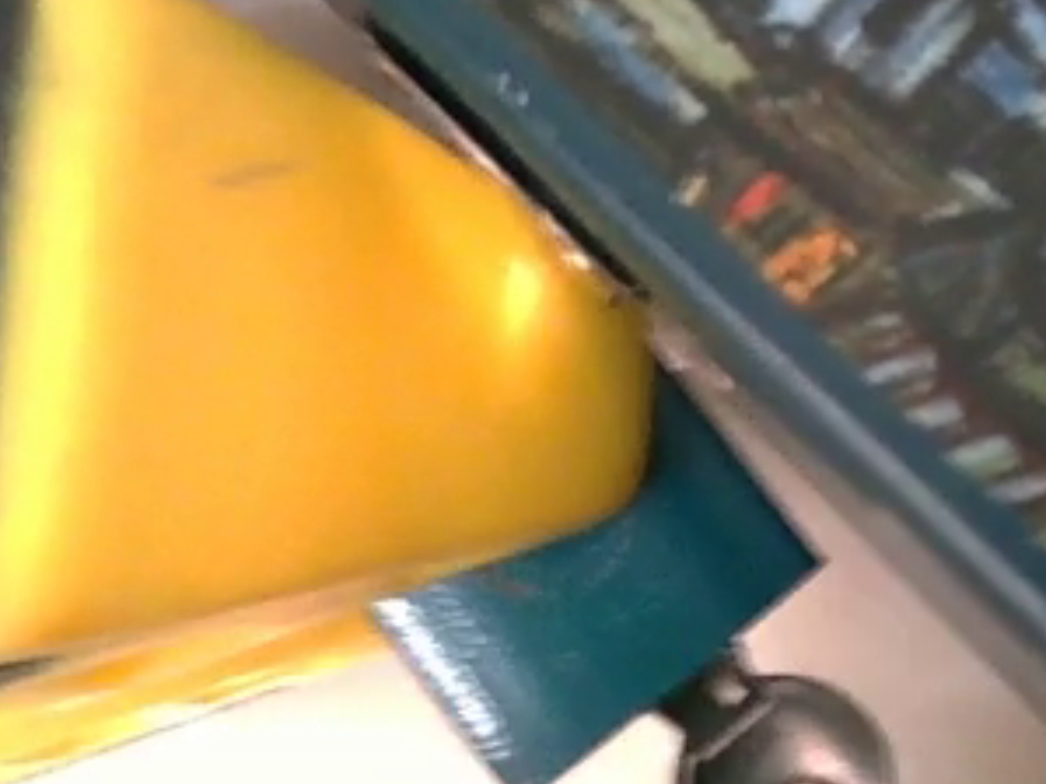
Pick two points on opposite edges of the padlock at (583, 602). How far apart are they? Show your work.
Physical span ≈ 2.5 cm
Edge pixels: (449, 712), (748, 469)
Span in pixels = √((748 - 449)² + (712 - 469)²) = 385 px
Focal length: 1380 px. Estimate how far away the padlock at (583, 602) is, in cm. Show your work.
Depth = focal length × physical span / span in pixels = 1380 × 2.5 / 385 = 9.0 cm
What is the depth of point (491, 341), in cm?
7.7
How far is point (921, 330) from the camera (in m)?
0.068
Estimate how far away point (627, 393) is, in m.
0.086
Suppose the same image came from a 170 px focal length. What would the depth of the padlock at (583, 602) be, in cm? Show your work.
Depth = focal length × physical span / span in pixels = 170 × 2.5 / 385 = 1.1 cm
